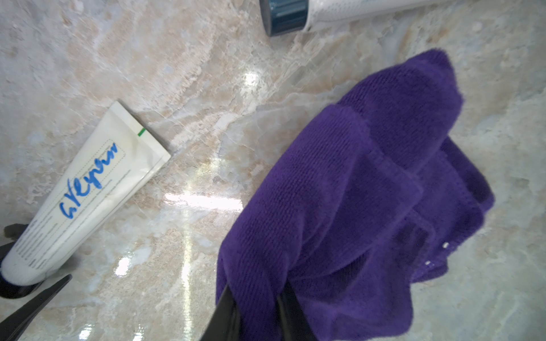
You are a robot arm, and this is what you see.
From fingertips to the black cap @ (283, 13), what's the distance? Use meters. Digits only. 0.12
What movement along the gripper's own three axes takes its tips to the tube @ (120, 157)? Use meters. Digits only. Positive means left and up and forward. (0.11, 0.03, 0.07)
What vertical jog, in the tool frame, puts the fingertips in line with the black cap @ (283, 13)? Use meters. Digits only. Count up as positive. 0.11
